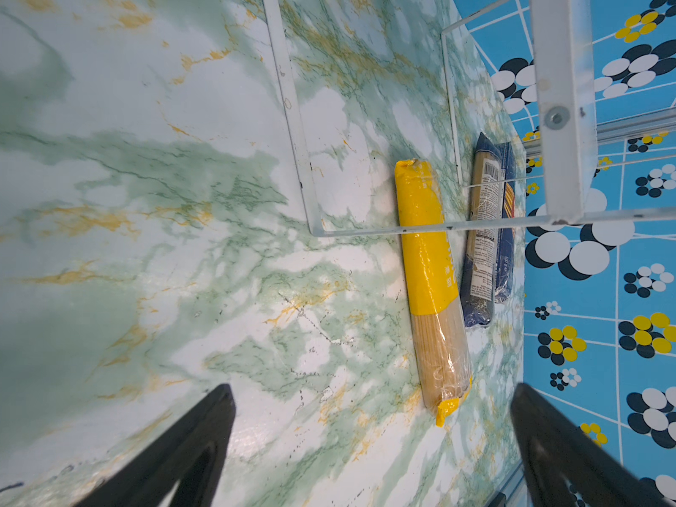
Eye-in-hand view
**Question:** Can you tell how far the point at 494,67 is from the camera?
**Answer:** 21.1 inches.

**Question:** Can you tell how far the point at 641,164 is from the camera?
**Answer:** 22.5 inches.

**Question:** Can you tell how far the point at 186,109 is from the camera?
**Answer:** 6.2 inches.

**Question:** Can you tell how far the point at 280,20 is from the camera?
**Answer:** 7.6 inches.

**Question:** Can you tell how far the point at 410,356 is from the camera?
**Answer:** 12.1 inches.

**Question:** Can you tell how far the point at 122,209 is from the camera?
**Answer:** 5.6 inches.

